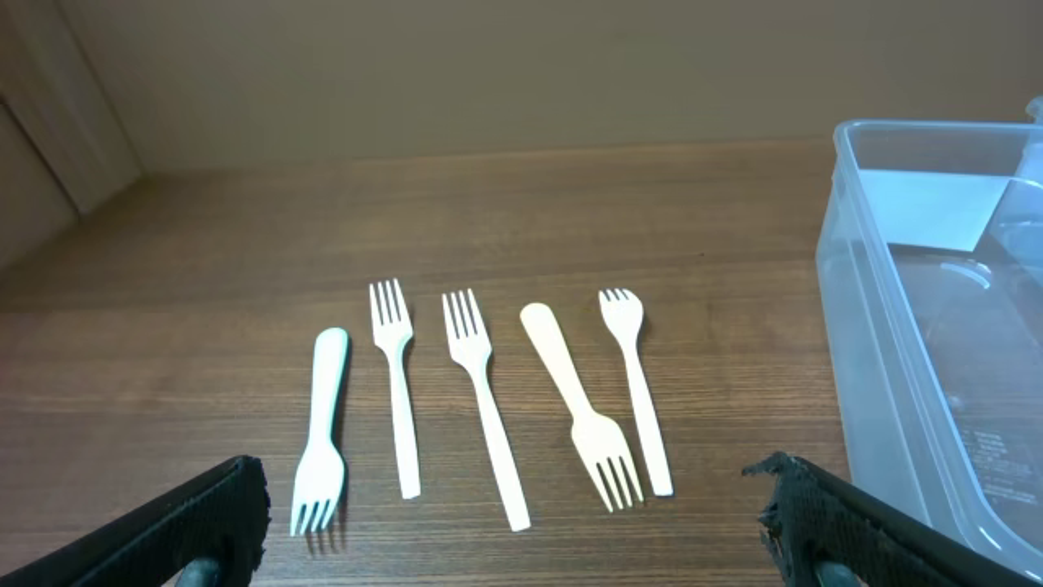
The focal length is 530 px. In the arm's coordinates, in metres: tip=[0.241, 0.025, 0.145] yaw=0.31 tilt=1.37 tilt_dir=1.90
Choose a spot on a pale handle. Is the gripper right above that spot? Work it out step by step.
Pale handle: at (538, 317)
Where the gripper would land: below the picture
Error right in the picture ~ -0.001 m
Error up in the picture ~ 0.229 m
Picture right, in the arm's axes = (cos(yaw), sin(yaw)) = (cos(0.31), sin(0.31)) = (0.952, 0.305)
Picture up, in the arm's axes = (-sin(yaw), cos(yaw)) = (-0.305, 0.952)
Move = error right * picture right + error up * picture up = -0.001 * (0.952, 0.305) + 0.229 * (-0.305, 0.952) = (-0.071, 0.218) m
Goal = tip + move = (0.241, 0.025) + (-0.071, 0.218) = (0.170, 0.243) m
Length of the move = sqrt((-0.071)**2 + 0.218**2) = 0.229 m
Lined up (within 0.02 m)? 0.229 >= 0.02, so no
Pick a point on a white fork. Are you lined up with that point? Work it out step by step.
White fork: at (393, 326)
Where the gripper would land: below the picture
Error right in the picture ~ -0.104 m
Error up in the picture ~ 0.229 m
Picture right, in the arm's axes = (cos(yaw), sin(yaw)) = (cos(0.31), sin(0.31)) = (0.952, 0.305)
Picture up, in the arm's axes = (-sin(yaw), cos(yaw)) = (-0.305, 0.952)
Move = error right * picture right + error up * picture up = -0.104 * (0.952, 0.305) + 0.229 * (-0.305, 0.952) = (-0.169, 0.186) m
Goal = tip + move = (0.241, 0.025) + (-0.169, 0.186) = (0.072, 0.211) m
Length of the move = sqrt((-0.169)**2 + 0.186**2) = 0.251 m
Lined up (within 0.02 m)? 0.251 >= 0.02, so no
